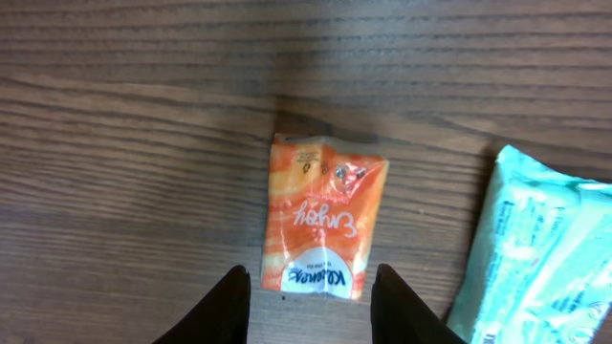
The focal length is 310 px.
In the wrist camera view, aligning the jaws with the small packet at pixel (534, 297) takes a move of 11 cm to the right and 5 cm down.
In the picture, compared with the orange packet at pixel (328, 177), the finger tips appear lower.
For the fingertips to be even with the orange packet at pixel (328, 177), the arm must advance 5 cm.
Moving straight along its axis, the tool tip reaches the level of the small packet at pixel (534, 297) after 4 cm.
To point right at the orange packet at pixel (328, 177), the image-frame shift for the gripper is up.
